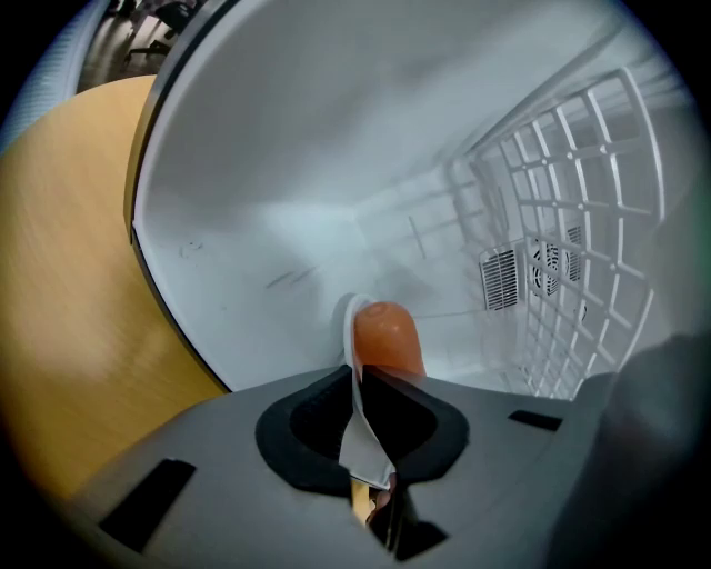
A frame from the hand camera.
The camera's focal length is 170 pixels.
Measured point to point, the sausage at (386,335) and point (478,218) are 188 mm apart.
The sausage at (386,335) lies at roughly 115 mm from the camera.
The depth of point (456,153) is 145 mm.
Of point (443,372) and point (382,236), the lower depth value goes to point (382,236).
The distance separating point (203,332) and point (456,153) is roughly 259 mm.
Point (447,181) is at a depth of 168 mm.
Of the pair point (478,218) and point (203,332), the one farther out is point (478,218).
